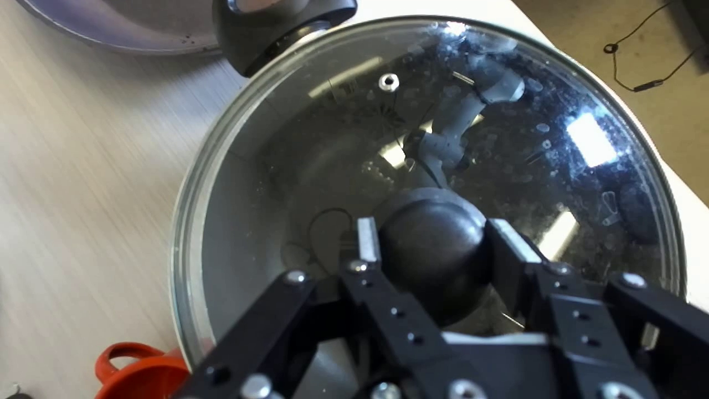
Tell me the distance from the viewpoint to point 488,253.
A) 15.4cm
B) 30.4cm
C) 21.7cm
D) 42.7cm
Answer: A
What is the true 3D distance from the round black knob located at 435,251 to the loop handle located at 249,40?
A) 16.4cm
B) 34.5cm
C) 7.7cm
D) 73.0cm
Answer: A
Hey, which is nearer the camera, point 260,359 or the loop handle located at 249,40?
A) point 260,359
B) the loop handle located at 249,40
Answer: A
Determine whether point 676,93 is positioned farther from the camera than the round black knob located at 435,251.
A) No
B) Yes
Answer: B
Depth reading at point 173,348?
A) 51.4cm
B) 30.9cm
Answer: B
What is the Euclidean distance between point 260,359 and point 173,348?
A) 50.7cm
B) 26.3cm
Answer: B
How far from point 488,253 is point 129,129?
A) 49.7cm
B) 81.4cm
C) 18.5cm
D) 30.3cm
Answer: D
